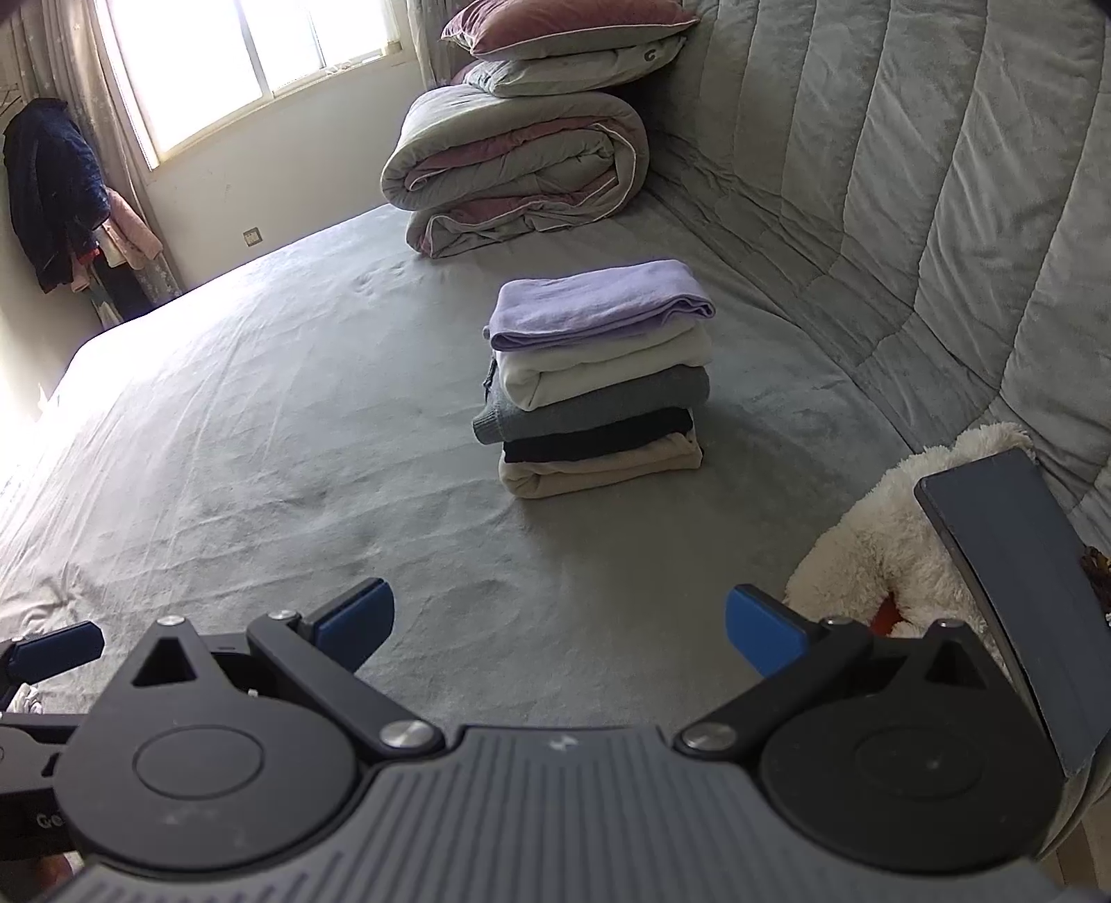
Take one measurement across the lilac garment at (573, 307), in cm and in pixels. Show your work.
True size: about 17.1 cm
Edge pixels: (490, 319), (704, 290)
Size in pixels = sqrt((704 - 490)^2 + (319 - 290)^2) = 216 px
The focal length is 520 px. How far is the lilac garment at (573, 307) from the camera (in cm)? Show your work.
Distance = focal length * true size / size in pixels = 520 * 17.1 / 216 = 41.2 cm
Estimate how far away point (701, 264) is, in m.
0.718
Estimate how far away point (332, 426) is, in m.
0.646
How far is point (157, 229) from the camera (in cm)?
184.3
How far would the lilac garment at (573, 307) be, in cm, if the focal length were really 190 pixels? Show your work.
Distance = focal length * true size / size in pixels = 190 * 17.1 / 216 = 15.0 cm
